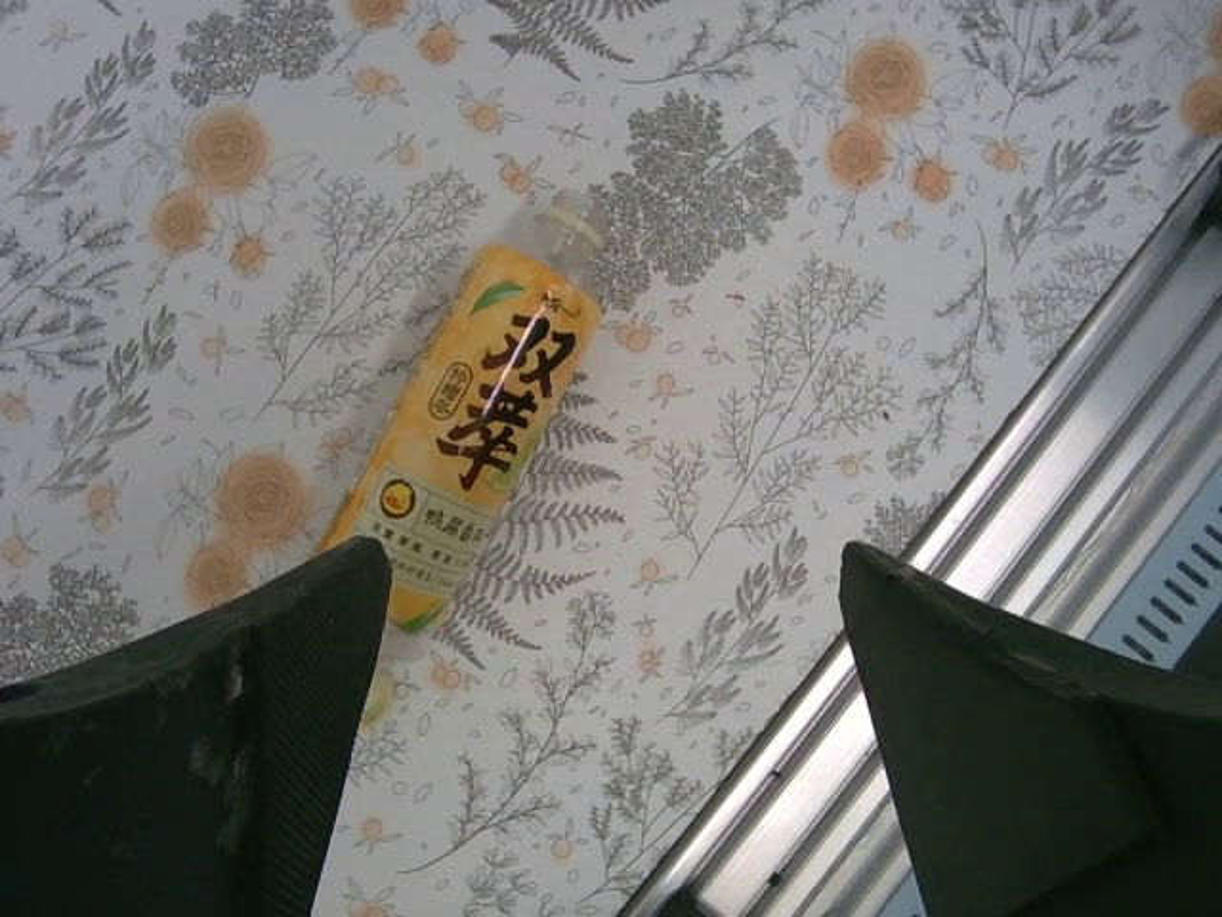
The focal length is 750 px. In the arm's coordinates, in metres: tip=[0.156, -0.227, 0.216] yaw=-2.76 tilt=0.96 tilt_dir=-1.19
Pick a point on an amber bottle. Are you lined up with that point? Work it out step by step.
Amber bottle: pixel (478, 430)
Spot straight below the gripper: (611, 539)
Offset right in the picture ~ -0.053 m
Offset up in the picture ~ 0.044 m
Picture right, in the arm's axes = (cos(yaw), sin(yaw)) = (cos(-2.76), sin(-2.76)) = (-0.928, -0.372)
Picture up, in the arm's axes = (-sin(yaw), cos(yaw)) = (0.372, -0.928)
Move = offset right * picture right + offset up * picture up = -0.053 * (-0.928, -0.372) + 0.044 * (0.372, -0.928) = (0.066, -0.021) m
Goal = tip + move = (0.156, -0.227) + (0.066, -0.021) = (0.222, -0.248) m
Distance to move = sqrt(0.066**2 + (-0.021)**2) = 0.069 m
Lined up (within 0.02 m)? 0.069 >= 0.02, so no
